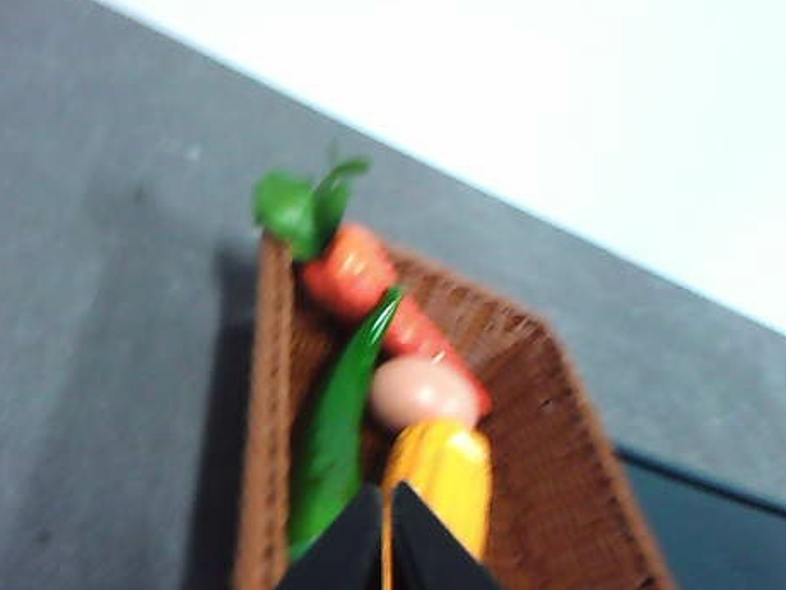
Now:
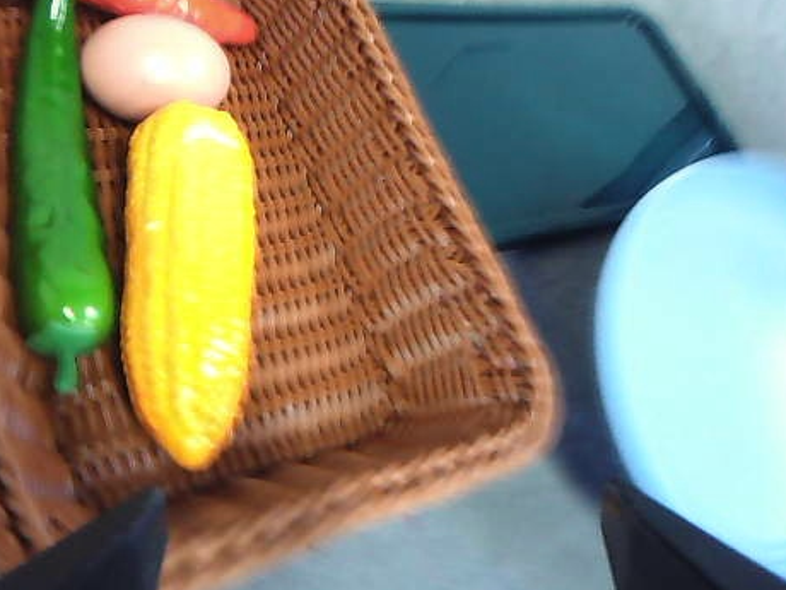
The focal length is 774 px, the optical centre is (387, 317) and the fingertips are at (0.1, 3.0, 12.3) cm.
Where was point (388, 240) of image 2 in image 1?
out of view
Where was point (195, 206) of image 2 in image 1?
[448, 487]
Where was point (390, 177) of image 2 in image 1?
[595, 542]
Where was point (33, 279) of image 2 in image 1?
[309, 502]
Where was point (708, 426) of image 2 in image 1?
out of view
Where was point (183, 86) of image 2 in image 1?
[444, 413]
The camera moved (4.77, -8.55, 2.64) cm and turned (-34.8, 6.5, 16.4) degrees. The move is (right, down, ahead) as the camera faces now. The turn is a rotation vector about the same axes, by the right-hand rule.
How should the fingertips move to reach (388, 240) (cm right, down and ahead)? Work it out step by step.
Match in image 1: out of view, so can't triangulate
Estimated depth ~ 33.4 cm
Right of the camera = (x - centre x) * depth / focal length = (388 - 387) * 33.4 / 774 = 0.0 cm
Down from the camera = (y - centre y) * depth / focal length = (240 - 317) * 33.4 / 774 = -3.3 cm
Offset = (right, down, depth) - fingertips = (0.0, -3.3, 33.4) - (0.1, 3.0, 12.3) = (-0.1, -6.3, 21.1) cm
Between the fingers? no
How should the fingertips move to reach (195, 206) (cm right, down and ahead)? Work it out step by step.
Match in image 1: (448, 487)
Lens distortion: small
Corrected for the turn = (448, 487) rotated by (34.8, -6.5, -16.4) degrees = (336, -9)
Parallax in y = -9 - 206 = -215 px
Pixels from centre = -9 - 317 = -326 px
Depth = (focal length * move down - pixels from centre * move ahead) / parallax = (774 * (-8.55) - (-326) * 2.64) / (-215) = (-6617.7 - (-860.64)) / (-215) = -5757.06 / (-215) = 26.8 cm
Right of the camera = (x - centre x) * depth / focal length = (195 - 387) * 26.8 / 774 = -6.6 cm
Down from the camera = (y - centre y) * depth / focal length = (206 - 317) * 26.8 / 774 = -3.8 cm
Offset = (right, down, depth) - fingertips = (-6.6, -3.8, 26.8) - (0.1, 3.0, 12.3) = (-6.7, -6.8, 14.5) cm
Between the fingers? no
